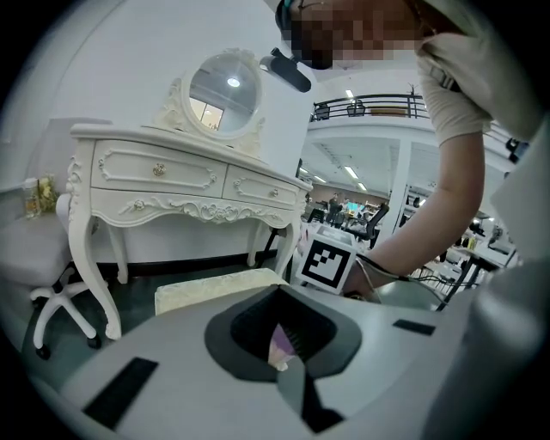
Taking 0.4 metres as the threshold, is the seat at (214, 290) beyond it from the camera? no
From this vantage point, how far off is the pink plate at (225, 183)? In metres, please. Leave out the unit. not in the image
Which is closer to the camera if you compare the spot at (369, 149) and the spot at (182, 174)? spot at (182, 174)
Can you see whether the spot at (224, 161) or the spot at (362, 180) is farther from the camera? spot at (362, 180)
